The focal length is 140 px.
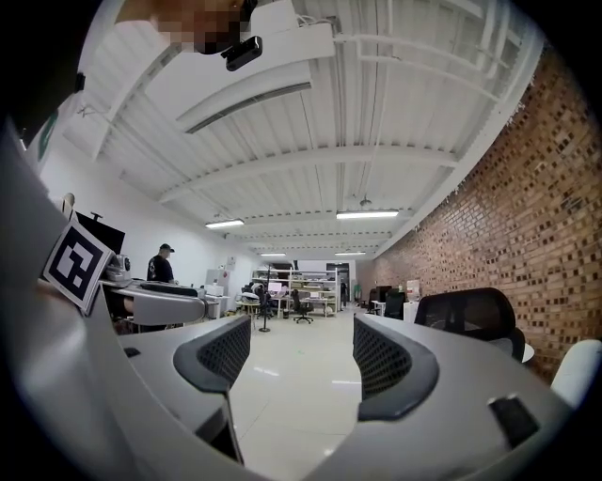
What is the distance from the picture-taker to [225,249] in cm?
494.3

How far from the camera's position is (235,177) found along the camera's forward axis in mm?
2027

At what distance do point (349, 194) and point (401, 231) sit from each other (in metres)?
2.023

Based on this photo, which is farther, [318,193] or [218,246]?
[218,246]

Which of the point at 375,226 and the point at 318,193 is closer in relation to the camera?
the point at 318,193

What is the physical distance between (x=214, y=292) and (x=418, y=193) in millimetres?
5414

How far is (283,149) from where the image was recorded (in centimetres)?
177.8

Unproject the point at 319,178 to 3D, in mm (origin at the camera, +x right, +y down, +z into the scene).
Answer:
(266, -1090, 2296)

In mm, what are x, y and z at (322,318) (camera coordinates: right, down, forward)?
(693, 2903, 4948)

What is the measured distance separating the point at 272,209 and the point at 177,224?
9.005 ft

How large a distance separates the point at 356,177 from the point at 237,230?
418.3cm

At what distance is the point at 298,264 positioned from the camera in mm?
5737

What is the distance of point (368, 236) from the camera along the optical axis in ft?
14.767

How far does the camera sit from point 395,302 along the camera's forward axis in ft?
9.366

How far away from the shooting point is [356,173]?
2115mm

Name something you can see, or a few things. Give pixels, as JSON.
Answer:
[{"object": "person", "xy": [162, 265]}]

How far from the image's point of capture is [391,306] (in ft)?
9.492

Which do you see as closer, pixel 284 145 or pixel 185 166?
pixel 284 145
